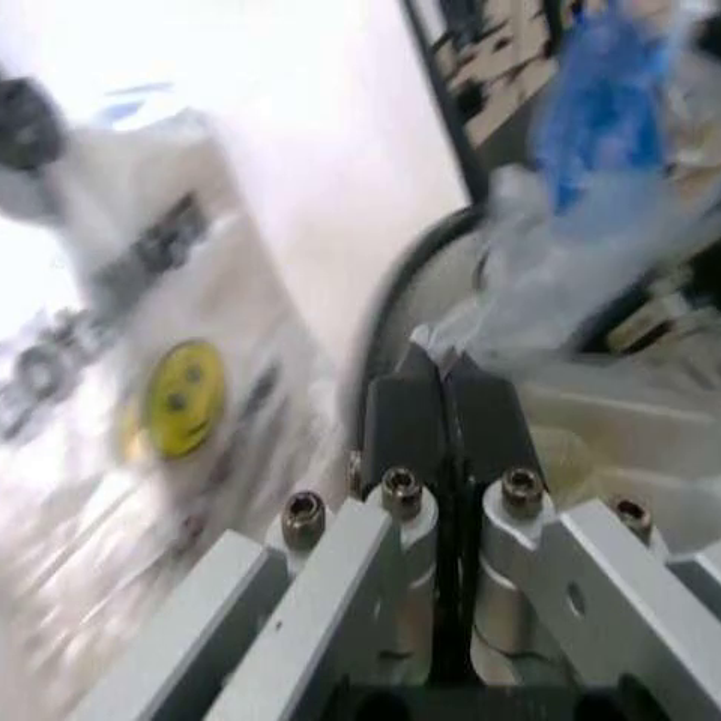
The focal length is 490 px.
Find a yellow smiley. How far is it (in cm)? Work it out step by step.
Location: (187, 386)
Edges: (147, 393), (223, 404)
Span in the image = sqrt((223 - 147)^2 + (404 - 393)^2) = 77 px
True span: about 6.7 cm
Depth = focal length * true span / span in the image = 490 * 6.7 / 77 = 42.6 cm
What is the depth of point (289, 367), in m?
0.526
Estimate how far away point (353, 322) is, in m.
0.619
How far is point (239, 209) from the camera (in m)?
0.505
